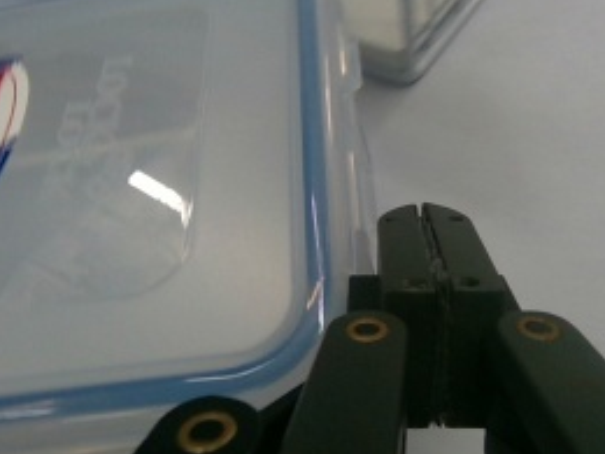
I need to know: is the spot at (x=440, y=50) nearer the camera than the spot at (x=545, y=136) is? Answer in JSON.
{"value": false}

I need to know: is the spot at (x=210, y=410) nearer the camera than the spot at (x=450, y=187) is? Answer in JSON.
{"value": true}

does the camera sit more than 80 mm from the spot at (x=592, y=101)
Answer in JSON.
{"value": true}

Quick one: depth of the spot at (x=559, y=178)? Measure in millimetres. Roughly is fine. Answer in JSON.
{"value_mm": 166}

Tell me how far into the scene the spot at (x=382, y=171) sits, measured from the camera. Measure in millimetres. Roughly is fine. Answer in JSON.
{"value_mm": 186}

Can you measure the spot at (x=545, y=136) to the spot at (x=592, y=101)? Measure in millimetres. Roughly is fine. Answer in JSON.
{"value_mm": 27}

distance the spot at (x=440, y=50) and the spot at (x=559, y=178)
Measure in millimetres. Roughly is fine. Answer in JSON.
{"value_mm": 77}

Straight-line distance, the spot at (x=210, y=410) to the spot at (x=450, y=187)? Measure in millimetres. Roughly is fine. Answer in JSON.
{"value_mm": 134}

